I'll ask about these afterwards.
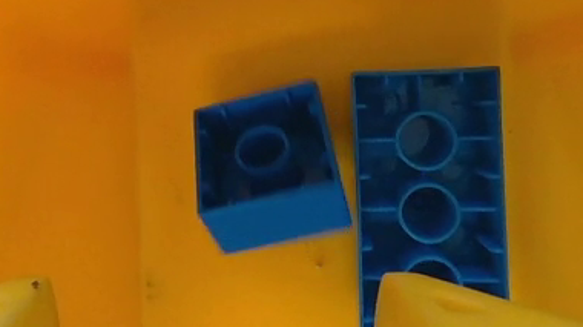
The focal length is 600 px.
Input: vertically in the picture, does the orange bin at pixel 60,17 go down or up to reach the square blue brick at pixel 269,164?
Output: down
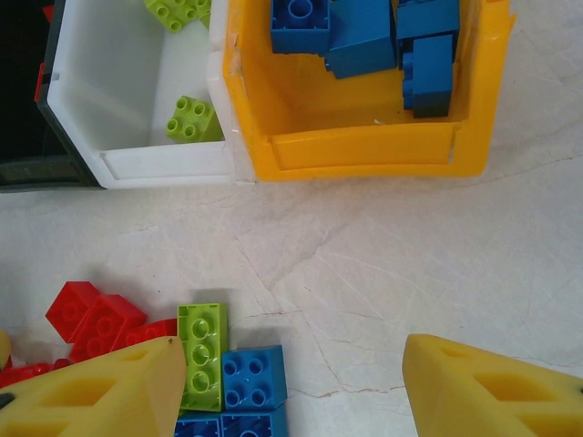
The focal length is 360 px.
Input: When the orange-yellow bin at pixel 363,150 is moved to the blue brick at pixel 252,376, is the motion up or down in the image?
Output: down
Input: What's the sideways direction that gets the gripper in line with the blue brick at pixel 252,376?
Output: left
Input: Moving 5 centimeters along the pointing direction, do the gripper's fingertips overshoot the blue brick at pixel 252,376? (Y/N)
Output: N
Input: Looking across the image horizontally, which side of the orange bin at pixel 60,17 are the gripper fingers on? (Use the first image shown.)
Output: right
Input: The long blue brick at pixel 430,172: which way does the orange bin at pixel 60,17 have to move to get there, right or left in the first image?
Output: right
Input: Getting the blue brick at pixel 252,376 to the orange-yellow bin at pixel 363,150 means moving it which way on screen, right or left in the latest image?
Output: right
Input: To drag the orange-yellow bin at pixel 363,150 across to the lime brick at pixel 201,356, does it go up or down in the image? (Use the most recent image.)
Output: down
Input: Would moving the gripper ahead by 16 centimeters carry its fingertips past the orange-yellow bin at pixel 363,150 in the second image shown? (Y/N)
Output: Y
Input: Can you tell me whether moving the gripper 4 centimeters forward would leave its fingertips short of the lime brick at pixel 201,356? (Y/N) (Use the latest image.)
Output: Y
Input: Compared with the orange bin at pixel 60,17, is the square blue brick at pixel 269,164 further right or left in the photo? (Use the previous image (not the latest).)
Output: right
